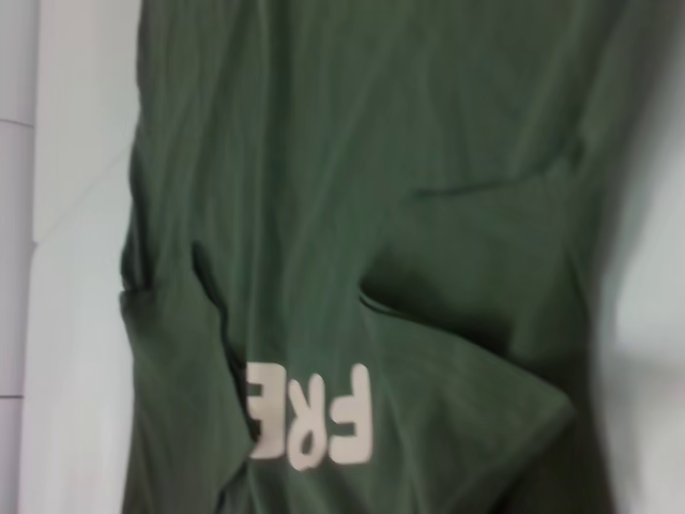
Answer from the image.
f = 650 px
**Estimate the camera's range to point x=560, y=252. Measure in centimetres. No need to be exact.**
From where the picture was taken, point x=560, y=252 is about 23 cm away.

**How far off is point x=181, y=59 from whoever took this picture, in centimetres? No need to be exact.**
Relative to the camera, point x=181, y=59 sits at a depth of 54 cm.

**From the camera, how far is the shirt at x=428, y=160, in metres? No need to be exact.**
The shirt at x=428, y=160 is at a depth of 0.30 m.

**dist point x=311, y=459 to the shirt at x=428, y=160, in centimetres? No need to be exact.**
The 3D distance between point x=311, y=459 and the shirt at x=428, y=160 comes to 17 cm.

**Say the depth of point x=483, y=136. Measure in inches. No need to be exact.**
The range from the camera to point x=483, y=136 is 11 in.

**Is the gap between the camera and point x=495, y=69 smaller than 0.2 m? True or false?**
false

